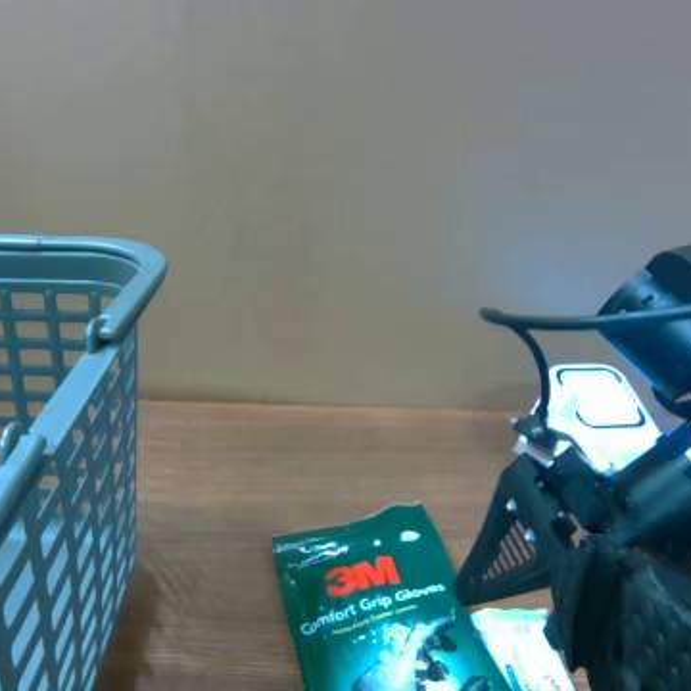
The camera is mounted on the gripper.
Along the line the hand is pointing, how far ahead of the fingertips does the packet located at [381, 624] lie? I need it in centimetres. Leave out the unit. 24.1
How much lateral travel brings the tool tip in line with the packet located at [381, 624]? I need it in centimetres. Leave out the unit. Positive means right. 7.6
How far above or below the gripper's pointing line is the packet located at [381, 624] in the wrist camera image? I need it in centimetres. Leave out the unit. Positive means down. 30.1
